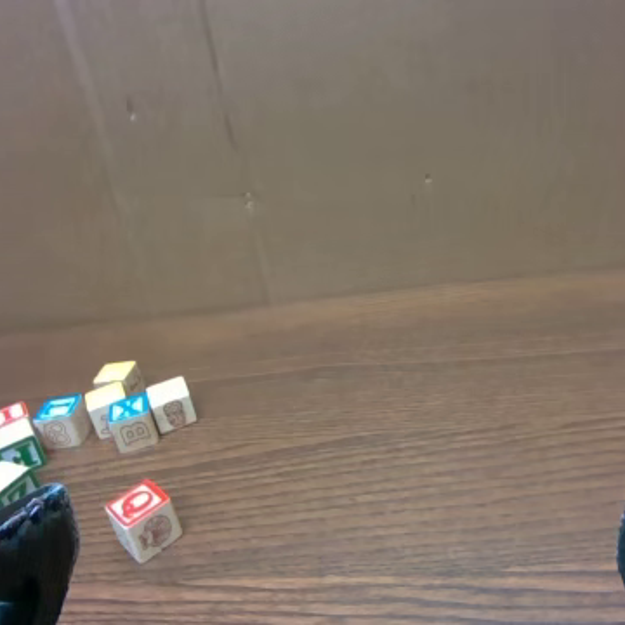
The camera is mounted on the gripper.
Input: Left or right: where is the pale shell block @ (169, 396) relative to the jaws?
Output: Left
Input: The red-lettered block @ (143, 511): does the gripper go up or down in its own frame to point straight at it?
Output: Down
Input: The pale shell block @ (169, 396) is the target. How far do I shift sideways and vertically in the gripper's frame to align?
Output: 14.0 cm left, 17.7 cm down
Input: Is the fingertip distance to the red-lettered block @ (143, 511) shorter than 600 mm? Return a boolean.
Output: True
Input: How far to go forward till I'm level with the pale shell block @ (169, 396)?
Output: Approx. 30.5 cm
